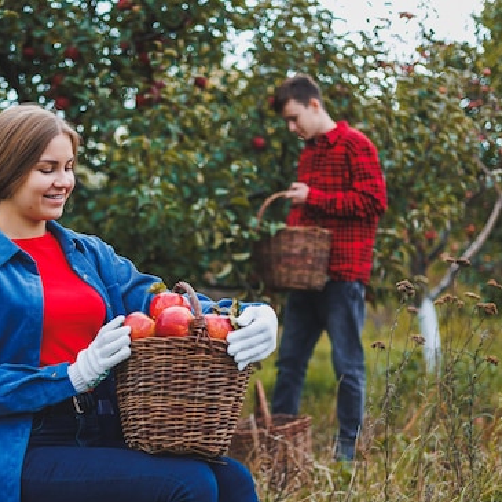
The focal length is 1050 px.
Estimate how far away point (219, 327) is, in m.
2.273
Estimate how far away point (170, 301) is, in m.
2.381
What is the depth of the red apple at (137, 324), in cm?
227.9
